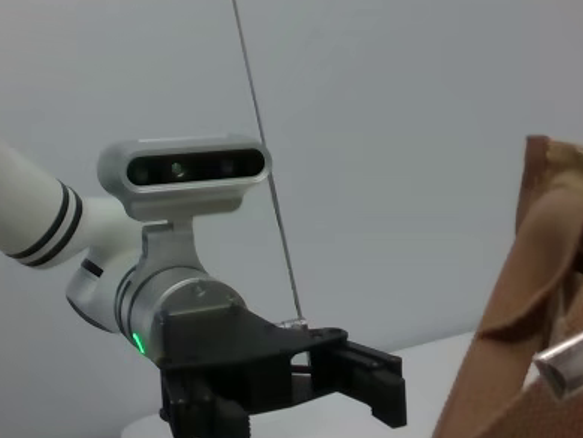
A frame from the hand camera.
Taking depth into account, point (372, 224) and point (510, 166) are 16.1 cm apart.
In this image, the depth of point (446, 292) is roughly 96.7 cm.
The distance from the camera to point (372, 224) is 94.4 cm.
